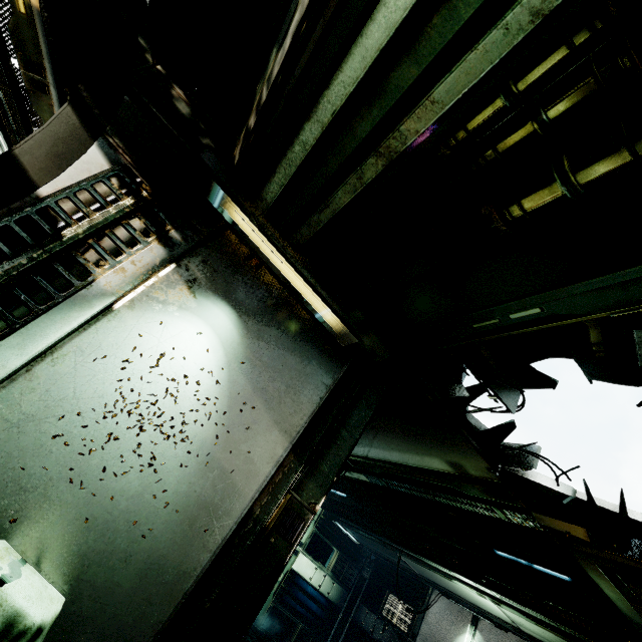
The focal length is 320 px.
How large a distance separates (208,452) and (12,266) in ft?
5.33

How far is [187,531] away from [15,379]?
132 cm

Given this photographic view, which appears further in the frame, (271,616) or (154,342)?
(271,616)

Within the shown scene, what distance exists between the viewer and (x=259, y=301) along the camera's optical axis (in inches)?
103

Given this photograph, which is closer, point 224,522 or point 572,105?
point 572,105

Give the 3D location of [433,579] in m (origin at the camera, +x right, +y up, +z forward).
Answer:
(3.65, -8.36, 10.39)

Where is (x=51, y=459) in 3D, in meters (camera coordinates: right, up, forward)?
(-1.48, -0.76, 1.77)

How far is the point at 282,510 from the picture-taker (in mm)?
2326

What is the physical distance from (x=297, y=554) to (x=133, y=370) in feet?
45.4

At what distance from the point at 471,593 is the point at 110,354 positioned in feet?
36.8

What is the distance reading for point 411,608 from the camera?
11.5 m

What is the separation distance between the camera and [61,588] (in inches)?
65.7

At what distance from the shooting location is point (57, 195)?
6.82ft

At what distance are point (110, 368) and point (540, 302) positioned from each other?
277 cm

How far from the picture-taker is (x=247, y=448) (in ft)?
7.55

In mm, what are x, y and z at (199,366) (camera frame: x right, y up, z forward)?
(-862, -323, 2270)

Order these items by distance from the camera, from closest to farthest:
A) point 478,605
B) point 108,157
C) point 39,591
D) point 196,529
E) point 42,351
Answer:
point 39,591
point 42,351
point 196,529
point 108,157
point 478,605

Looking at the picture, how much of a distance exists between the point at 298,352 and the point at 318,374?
0.86 feet

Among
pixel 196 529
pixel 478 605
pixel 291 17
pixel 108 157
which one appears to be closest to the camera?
pixel 291 17

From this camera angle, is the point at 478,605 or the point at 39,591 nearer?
the point at 39,591

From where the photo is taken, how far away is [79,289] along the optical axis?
2.02 meters

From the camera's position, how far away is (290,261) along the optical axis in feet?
8.14

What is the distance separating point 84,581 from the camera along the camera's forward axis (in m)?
1.72
